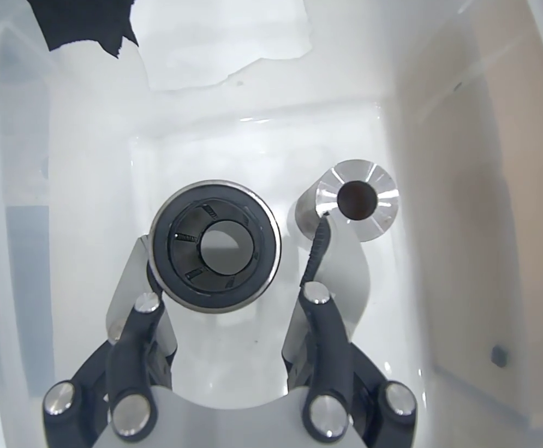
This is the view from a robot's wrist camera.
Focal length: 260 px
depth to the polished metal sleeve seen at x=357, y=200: 0.122m
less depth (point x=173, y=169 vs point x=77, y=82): point x=77, y=82
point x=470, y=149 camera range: 0.120m
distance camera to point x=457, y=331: 0.139m
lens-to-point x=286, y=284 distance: 0.165m
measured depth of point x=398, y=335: 0.168m
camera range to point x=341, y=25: 0.111m
